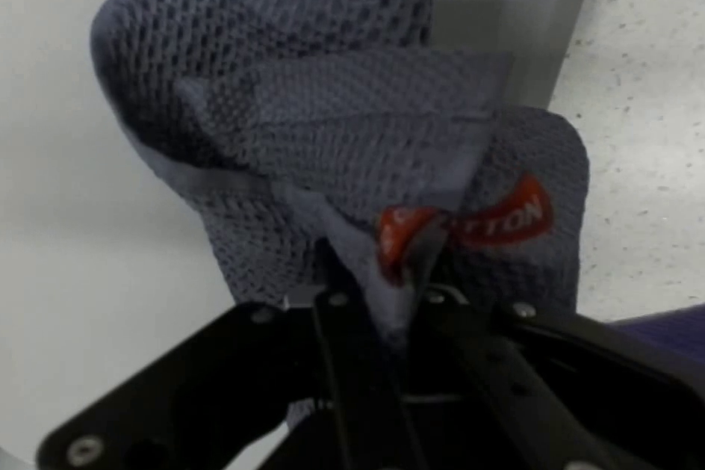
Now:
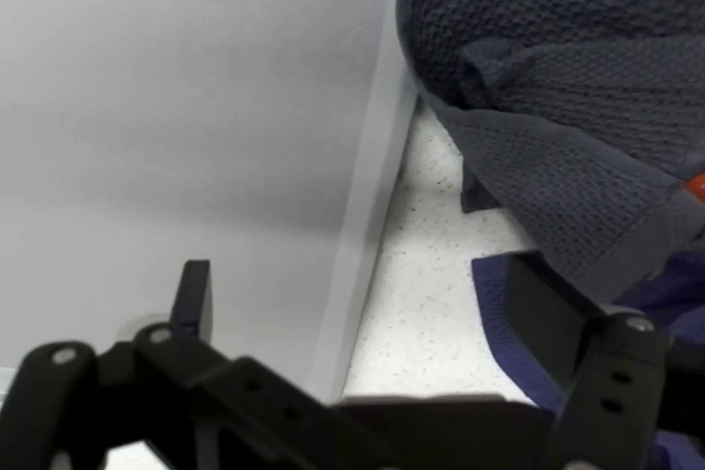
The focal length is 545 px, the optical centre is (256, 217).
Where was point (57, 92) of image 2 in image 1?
[107, 181]
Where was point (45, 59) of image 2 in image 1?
[94, 147]
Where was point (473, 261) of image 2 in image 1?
hidden
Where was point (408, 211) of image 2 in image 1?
hidden
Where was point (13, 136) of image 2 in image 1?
[57, 229]
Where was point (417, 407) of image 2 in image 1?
on the gripper
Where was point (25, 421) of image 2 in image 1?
on the gripper
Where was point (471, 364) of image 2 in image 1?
hidden
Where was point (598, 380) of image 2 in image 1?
on the gripper
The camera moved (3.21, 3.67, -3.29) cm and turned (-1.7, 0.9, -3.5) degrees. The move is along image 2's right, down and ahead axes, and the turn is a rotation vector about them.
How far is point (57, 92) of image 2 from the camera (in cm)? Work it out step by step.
In image 1: (107, 181)
Lens distortion: small
With the camera's turn undone = (107, 181) rotated by (1.7, -0.9, 3.5) degrees = (100, 155)
Shift in y = 155 - 92 = 63 px
Pixels from centre = 155 - 217 = -62 px
Depth = (focal length * move down - pixels from centre * move ahead) / shift = (545 * 3.67 - (-62) * (-3.29)) / 63 = (2000.15 - 203.98) / 63 = 1796.17 / 63 = 28.5 cm
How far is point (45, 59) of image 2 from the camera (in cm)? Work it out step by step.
In image 1: (94, 147)
Lens distortion: small
With the camera's turn undone = (94, 147) rotated by (1.7, -0.9, 3.5) degrees = (89, 120)
Shift in y = 120 - 59 = 61 px
Pixels from centre = 120 - 217 = -97 px
Depth = (focal length * move down - pixels from centre * move ahead) / shift = (545 * 3.67 - (-97) * (-3.29)) / 61 = (2000.15 - 319.13) / 61 = 1681.02 / 61 = 27.6 cm
